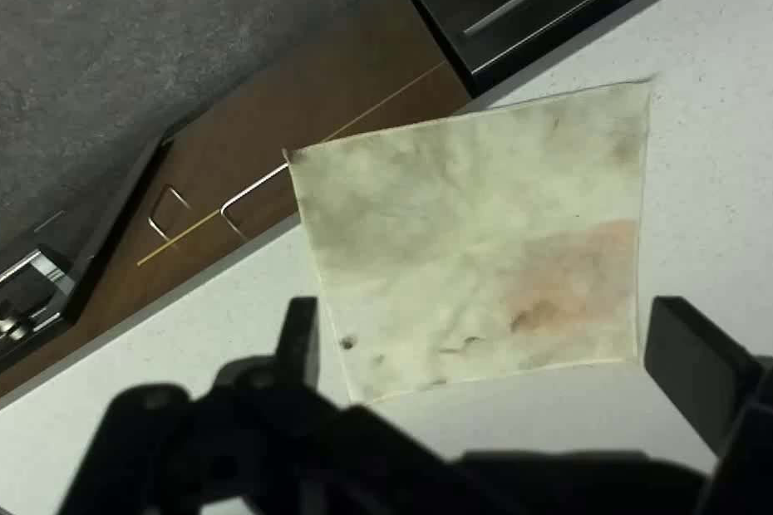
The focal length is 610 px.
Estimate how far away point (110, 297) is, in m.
0.73
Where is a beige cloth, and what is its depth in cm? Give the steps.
Pixel: (472, 210)
Opposite edges: (320, 281), (638, 218)
Span in pixels = sqrt((638 - 320)**2 + (281 - 218)**2) = 324 px
Actual span ~ 28.9 cm
Depth = focal length * actual span / span in pixels = 610 * 28.9 / 324 = 54.4 cm
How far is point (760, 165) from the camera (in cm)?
51.8
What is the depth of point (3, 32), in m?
1.29
